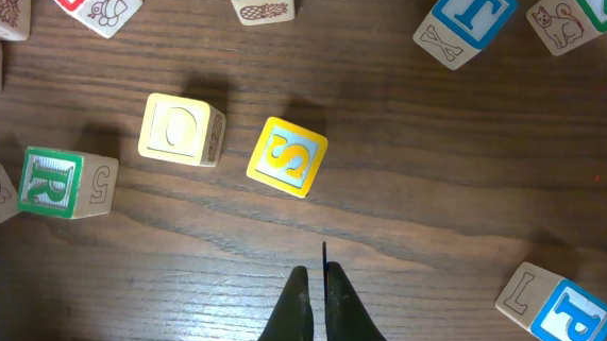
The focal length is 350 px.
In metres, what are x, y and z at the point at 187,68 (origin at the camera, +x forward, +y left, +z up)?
(0.190, 0.063, 0.056)

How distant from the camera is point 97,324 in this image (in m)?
0.19

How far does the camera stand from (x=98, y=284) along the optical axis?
0.616 ft

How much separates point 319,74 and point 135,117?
10.3cm

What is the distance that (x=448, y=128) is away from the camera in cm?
18.6

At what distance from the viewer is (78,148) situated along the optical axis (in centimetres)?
19.0

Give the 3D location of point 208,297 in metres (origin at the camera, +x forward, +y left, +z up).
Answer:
(0.186, 0.051, -0.069)

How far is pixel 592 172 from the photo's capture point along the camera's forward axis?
0.18 meters

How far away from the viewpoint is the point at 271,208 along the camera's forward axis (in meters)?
0.19

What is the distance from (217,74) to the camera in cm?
18.9

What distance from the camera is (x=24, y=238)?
189 millimetres

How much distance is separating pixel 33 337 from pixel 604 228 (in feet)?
1.03

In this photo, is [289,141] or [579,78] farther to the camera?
[579,78]

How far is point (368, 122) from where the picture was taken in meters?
0.19

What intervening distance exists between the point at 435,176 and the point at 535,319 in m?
0.08

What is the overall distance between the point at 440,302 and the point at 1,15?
27.1 centimetres

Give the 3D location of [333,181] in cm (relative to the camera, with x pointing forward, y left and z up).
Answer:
(18.6, -1.6, -0.6)

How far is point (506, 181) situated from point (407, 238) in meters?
0.06

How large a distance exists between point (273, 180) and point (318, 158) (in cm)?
2.2

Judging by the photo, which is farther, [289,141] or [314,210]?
[314,210]
